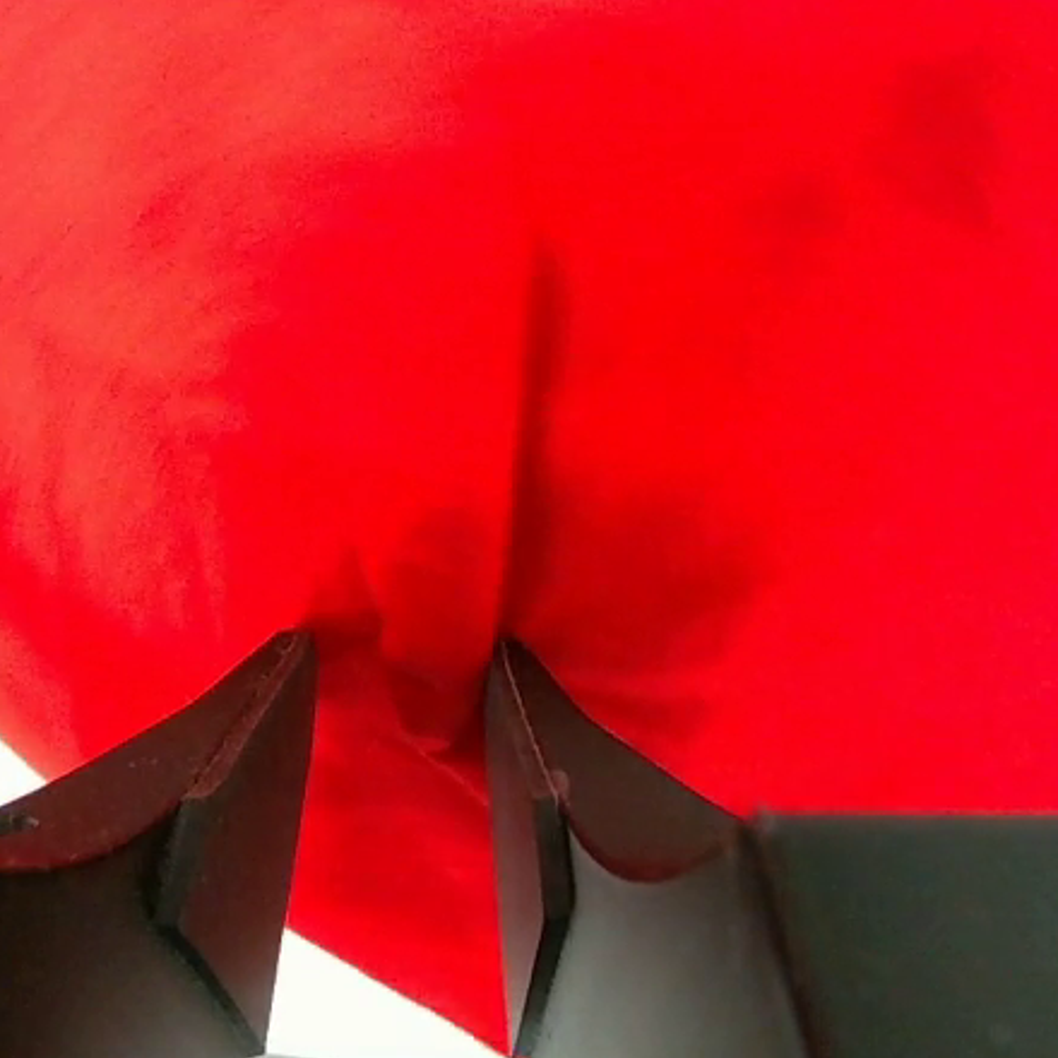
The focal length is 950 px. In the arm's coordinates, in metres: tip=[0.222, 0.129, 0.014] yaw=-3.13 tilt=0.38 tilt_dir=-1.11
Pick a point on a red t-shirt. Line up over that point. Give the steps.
Red t-shirt: pixel (508, 282)
Where the gripper would land: (396, 664)
Error right in the image ≈ 0.015 m
Error up in the image ≈ 0.059 m
Image right, in the arm's axes = (cos(yaw), sin(yaw)) = (cos(-3.13), sin(-3.13)) = (-1.000, -0.012)
Image up, in the arm's axes = (-sin(yaw), cos(yaw)) = (0.012, -1.000)
Move = error right × image right + error up × image up = 0.015 × (-1.000, -0.012) + 0.059 × (0.012, -1.000) = (-0.014, -0.059) m
Target = tip + move = (0.222, 0.129) + (-0.014, -0.059) = (0.208, 0.070) m
Distance to move = √((-0.014)² + (-0.059)²) = 0.061 m
Lined up to begin with (within 0.02 m)? 0.061 ≥ 0.02, so no
